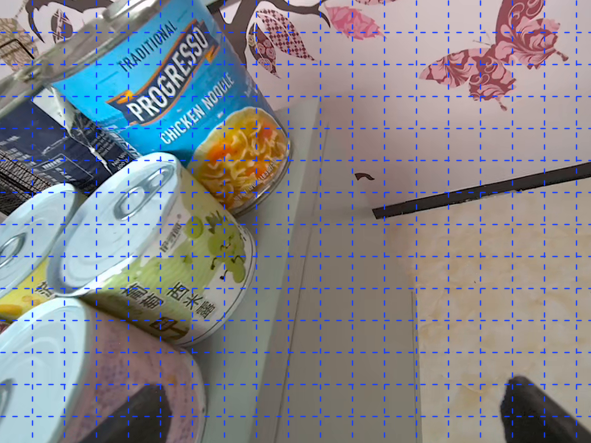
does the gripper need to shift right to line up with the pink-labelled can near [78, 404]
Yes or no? no
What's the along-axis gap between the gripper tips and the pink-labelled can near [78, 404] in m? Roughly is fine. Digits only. 0.01
